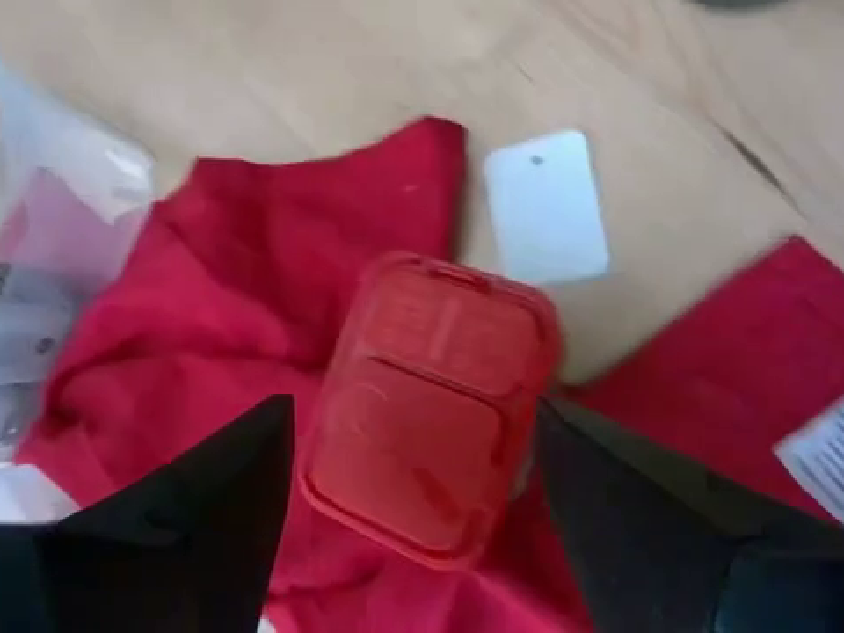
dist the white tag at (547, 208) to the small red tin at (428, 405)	10.8 cm
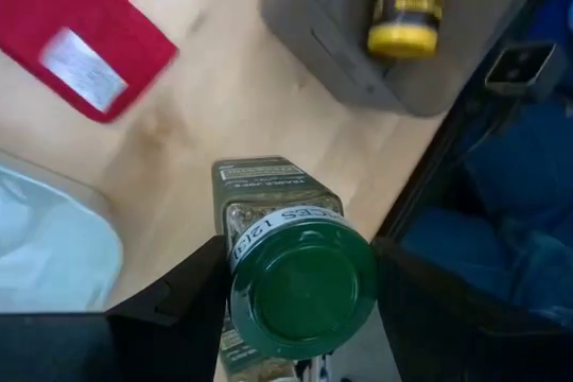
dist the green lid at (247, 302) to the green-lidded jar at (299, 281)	1.5 cm
